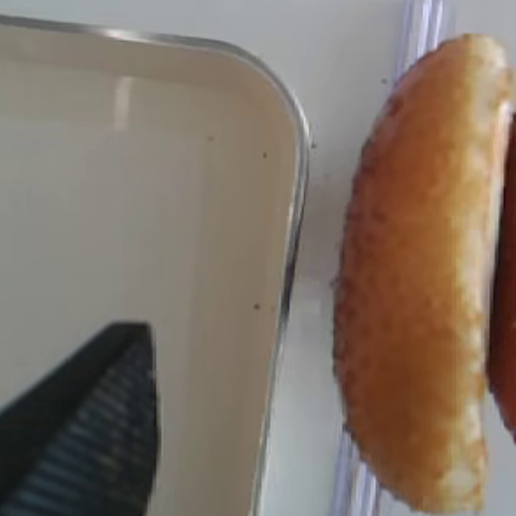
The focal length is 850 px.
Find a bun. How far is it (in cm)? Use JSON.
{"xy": [423, 211], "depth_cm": 13.3}
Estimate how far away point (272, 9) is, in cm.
24.0
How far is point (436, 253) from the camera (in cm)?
13.1
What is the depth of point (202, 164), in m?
0.243
